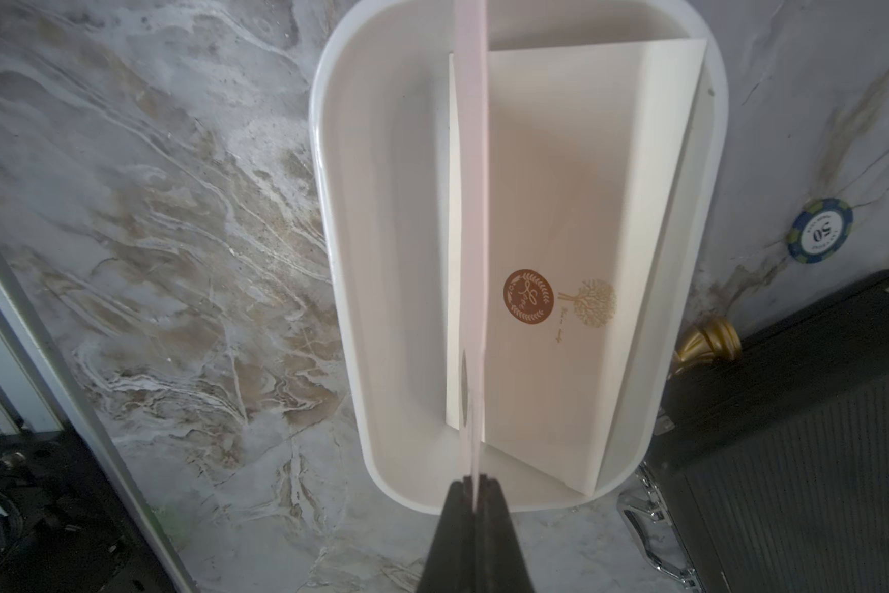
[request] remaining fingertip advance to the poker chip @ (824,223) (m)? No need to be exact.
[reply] 0.16 metres.
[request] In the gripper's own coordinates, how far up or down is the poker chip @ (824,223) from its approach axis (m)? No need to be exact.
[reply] You'd move 0.03 metres up.
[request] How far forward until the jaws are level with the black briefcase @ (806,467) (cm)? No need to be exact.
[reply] 9 centimetres from the fingertips.
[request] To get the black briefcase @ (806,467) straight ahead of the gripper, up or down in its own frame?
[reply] Go down.
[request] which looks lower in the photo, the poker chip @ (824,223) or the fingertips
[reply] In the photo, the fingertips appear lower than the poker chip @ (824,223).
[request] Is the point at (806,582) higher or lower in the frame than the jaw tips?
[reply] In the frame, the point at (806,582) appears lower than the jaw tips.
